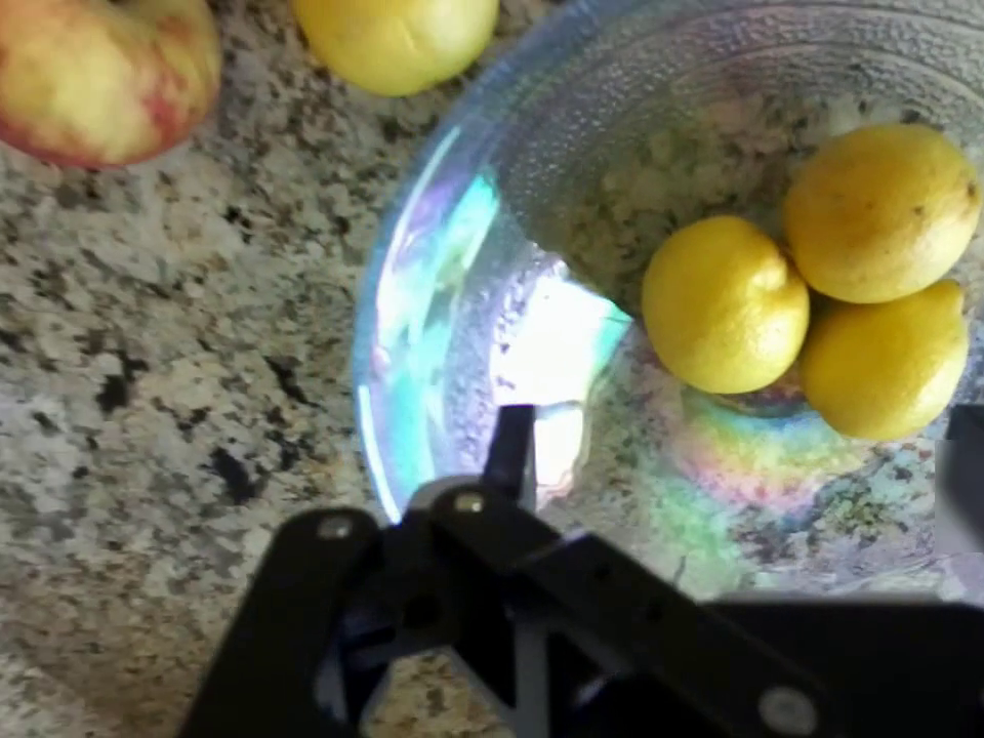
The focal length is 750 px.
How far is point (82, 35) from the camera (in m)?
0.221
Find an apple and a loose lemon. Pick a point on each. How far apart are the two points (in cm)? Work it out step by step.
Apple: pixel (86, 78), depth ≈ 22.5 cm
Loose lemon: pixel (400, 41), depth ≈ 23.8 cm
Offset in the image plane ≈ 9.2 cm
Depth offset = 23.8 - 22.5 = 1.3 cm
Distance = sqrt(offset in the image plane^2 + depth offset^2) = sqrt(9.2^2 + 1.3^2) = 9.3 cm
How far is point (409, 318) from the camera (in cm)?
23.7
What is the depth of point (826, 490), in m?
0.357
